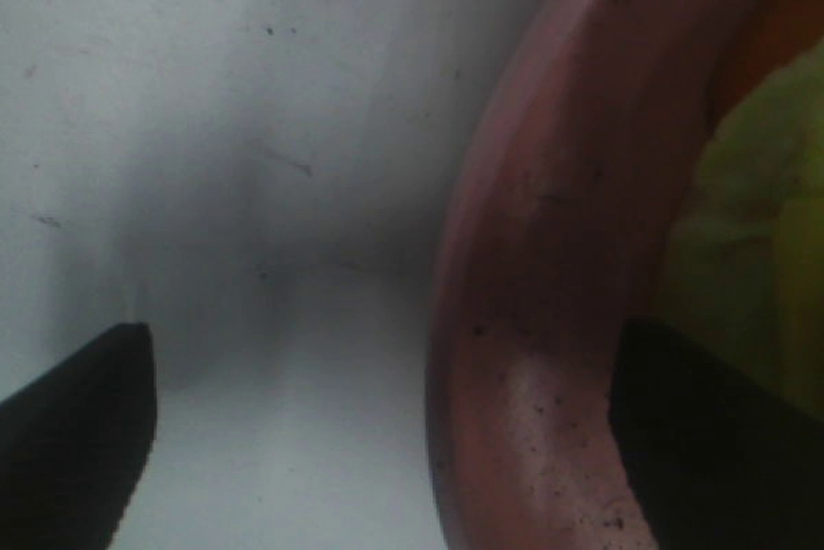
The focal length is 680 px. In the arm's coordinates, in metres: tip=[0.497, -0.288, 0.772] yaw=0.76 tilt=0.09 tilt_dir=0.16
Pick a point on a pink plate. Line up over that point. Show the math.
Pink plate: pixel (593, 131)
Where the gripper would land: (380, 333)
Offset right in the image ≈ 0.036 m
Offset up in the image ≈ 0.041 m
Image right, in the arm's axes = (cos(yaw), sin(yaw)) = (cos(0.76), sin(0.76)) = (0.725, 0.689)
Image up, in the arm's axes = (-sin(yaw), cos(yaw)) = (-0.689, 0.725)
Move = offset right × image right + offset up × image up = 0.036 × (0.725, 0.689) + 0.041 × (-0.689, 0.725) = (-0.002, 0.055) m
Goal = tip + move = (0.497, -0.288) + (-0.002, 0.055) = (0.495, -0.233) m
Distance to move = √((-0.002)² + 0.055²) = 0.055 m
Lined up before moving (within 0.02 m)? 0.055 ≥ 0.02, so no
